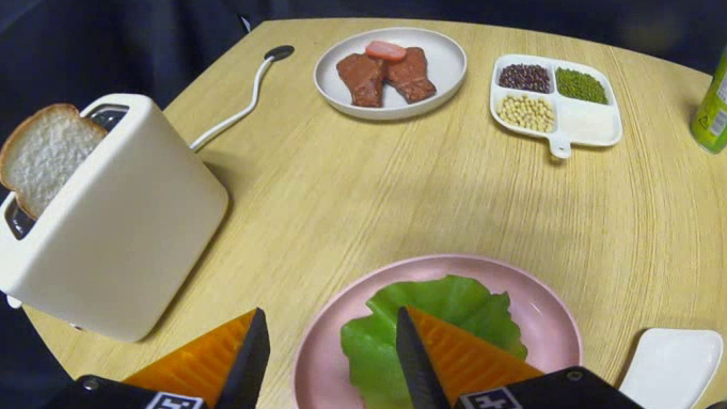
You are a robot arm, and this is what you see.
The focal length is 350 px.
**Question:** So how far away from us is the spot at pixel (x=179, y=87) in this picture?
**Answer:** It's roughly 855 millimeters from the lens.

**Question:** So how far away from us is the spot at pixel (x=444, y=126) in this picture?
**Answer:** It's roughly 384 millimeters from the lens.

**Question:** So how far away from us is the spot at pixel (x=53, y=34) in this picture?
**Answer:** It's roughly 456 millimeters from the lens.

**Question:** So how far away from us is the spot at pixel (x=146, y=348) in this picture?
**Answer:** It's roughly 280 millimeters from the lens.

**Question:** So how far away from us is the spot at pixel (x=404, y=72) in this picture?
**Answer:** It's roughly 428 millimeters from the lens.

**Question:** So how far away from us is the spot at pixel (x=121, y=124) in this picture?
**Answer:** It's roughly 215 millimeters from the lens.

